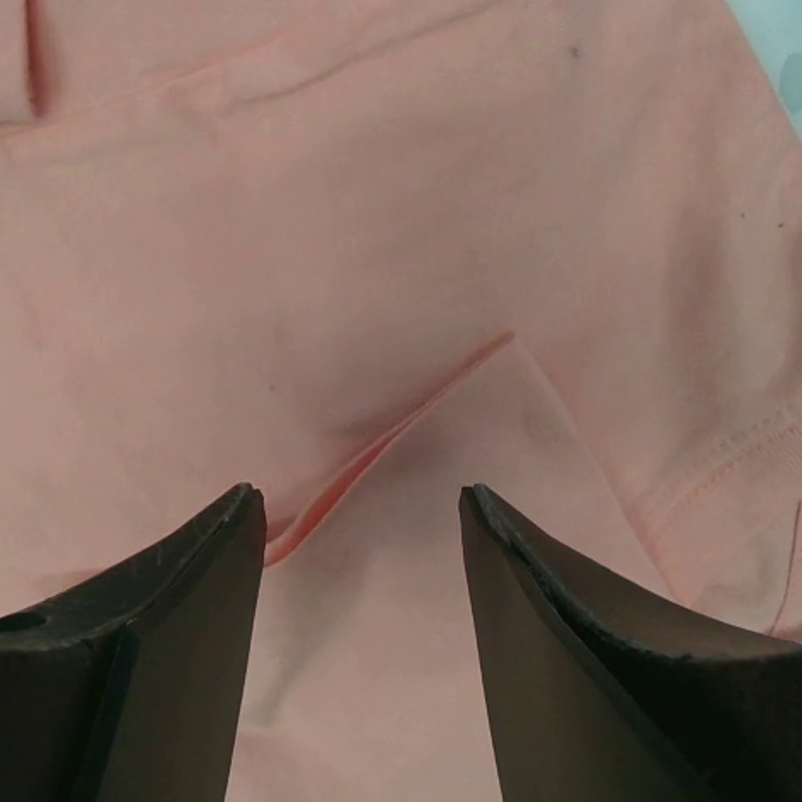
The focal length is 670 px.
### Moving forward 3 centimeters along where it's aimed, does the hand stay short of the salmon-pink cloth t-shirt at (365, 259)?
Yes

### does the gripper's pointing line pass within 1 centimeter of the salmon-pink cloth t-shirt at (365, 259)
No

